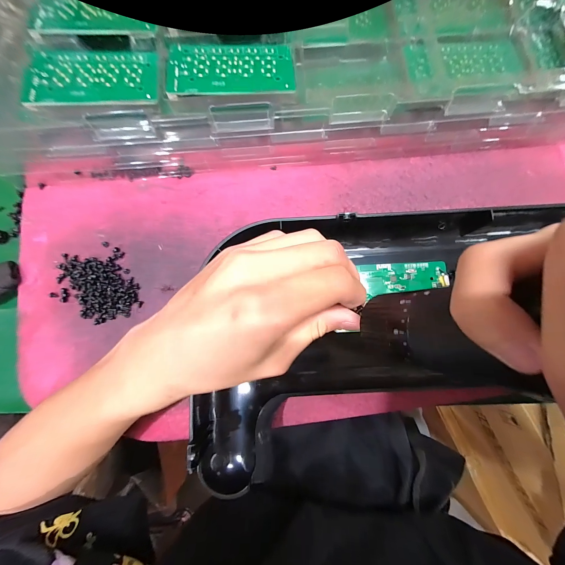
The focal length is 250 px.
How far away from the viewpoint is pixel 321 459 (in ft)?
1.12

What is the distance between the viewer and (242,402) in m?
0.22

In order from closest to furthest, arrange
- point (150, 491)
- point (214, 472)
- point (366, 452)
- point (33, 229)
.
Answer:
point (214, 472) < point (33, 229) < point (366, 452) < point (150, 491)

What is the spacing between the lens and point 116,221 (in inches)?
9.81

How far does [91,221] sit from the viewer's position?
9.66 inches

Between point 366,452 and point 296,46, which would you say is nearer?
point 296,46

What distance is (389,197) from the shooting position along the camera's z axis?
259mm

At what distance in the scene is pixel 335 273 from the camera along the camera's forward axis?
0.389 ft

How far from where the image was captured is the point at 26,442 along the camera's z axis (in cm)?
17.4

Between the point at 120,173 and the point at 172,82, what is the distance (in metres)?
0.10

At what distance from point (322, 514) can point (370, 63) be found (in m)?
0.45

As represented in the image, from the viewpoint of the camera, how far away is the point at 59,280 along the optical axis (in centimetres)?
23.7

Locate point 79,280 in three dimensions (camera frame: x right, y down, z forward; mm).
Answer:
(-187, -2, 234)

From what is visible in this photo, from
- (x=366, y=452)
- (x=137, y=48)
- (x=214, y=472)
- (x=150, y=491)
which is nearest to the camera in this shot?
(x=214, y=472)

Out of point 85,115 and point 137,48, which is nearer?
point 85,115

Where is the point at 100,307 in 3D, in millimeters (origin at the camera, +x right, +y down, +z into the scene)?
(-166, 23, 231)

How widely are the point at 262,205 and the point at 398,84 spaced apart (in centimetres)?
16.8

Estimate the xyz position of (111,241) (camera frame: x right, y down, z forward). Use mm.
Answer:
(-165, -40, 245)

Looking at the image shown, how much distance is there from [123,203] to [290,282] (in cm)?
22.7

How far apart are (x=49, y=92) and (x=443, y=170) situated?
1.176ft

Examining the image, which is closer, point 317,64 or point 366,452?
point 317,64

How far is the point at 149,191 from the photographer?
0.835 feet

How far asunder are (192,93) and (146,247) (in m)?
0.14
